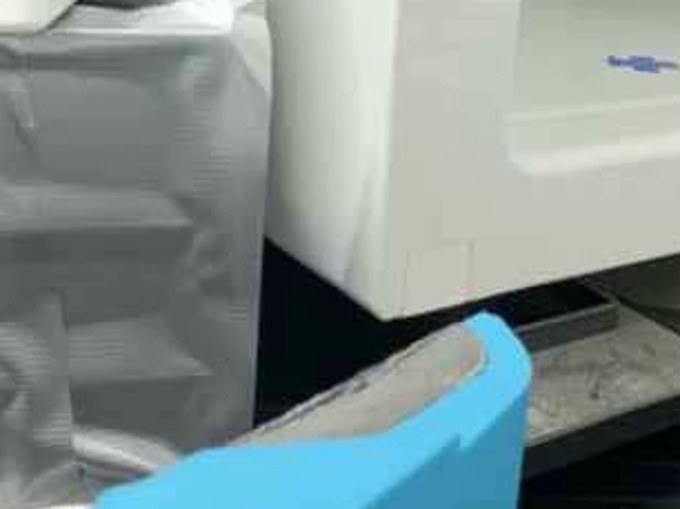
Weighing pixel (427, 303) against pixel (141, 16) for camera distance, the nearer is pixel (141, 16).
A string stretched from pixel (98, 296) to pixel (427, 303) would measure 8 centimeters.
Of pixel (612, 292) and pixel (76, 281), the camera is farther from pixel (612, 292).
